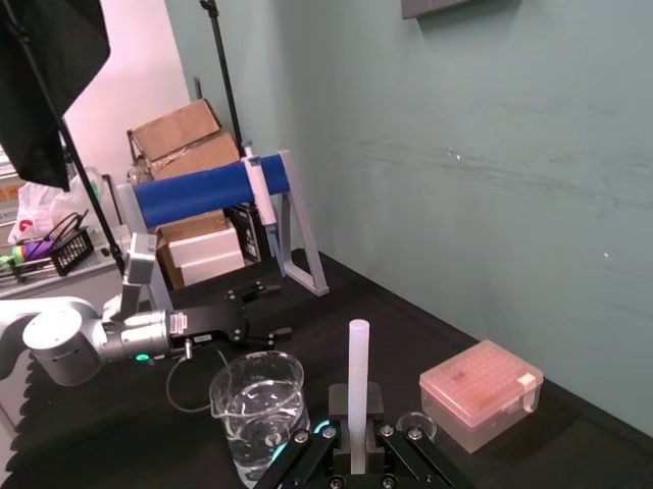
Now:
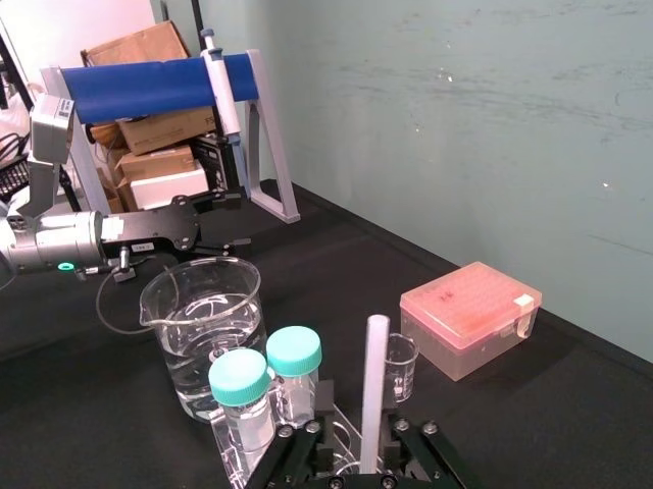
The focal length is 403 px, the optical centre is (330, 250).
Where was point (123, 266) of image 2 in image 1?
[189, 357]
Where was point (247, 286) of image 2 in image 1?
[293, 376]
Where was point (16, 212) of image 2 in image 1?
[109, 319]
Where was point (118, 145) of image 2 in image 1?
hidden
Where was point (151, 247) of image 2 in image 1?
[209, 337]
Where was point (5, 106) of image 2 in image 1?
[67, 188]
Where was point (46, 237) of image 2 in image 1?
[128, 335]
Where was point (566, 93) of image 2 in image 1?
[562, 174]
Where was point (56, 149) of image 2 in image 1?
[145, 274]
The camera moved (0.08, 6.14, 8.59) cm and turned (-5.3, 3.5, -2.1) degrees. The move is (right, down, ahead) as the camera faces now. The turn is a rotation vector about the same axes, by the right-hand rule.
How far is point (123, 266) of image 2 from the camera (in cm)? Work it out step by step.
Same point in image 1: (189, 357)
Lens distortion: small
Without the rotation = (189, 357) rotated by (5.3, -3.5, 2.1) degrees = (161, 314)
Parallax in y = 314 - 266 = 48 px
Pixels from centre = 314 - 250 = 64 px
Depth = (focal length * move down - pixels from centre * move ahead) / parallax = (403 * 6.14 - 64 * 8.59) / 48 = (2474.42 - 549.76) / 48 = 1924.66 / 48 = 40.1 cm
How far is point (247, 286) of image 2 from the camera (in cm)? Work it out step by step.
Same point in image 1: (293, 376)
Lens distortion: small
Without the rotation = (293, 376) rotated by (5.3, -3.5, 2.1) degrees = (265, 335)
Parallax in y = 335 - 286 = 49 px
Pixels from centre = 335 - 250 = 85 px
Depth = (focal length * move down - pixels from centre * move ahead) / parallax = (403 * 6.14 - 85 * 8.59) / 49 = (2474.42 - 730.15) / 49 = 1744.27 / 49 = 35.6 cm
